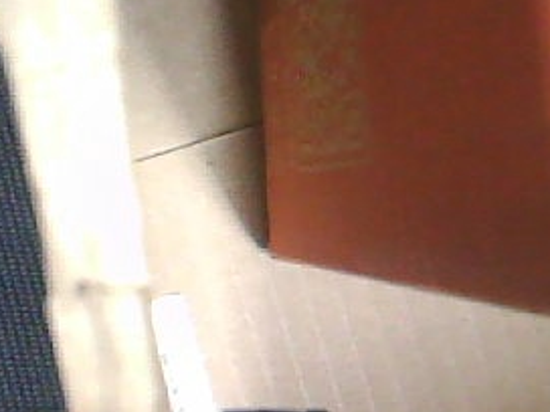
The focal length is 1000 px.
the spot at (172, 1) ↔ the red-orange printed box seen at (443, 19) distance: 14.0 cm
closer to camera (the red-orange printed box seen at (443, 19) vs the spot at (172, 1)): the red-orange printed box seen at (443, 19)
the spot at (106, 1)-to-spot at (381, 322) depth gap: 20.8 cm
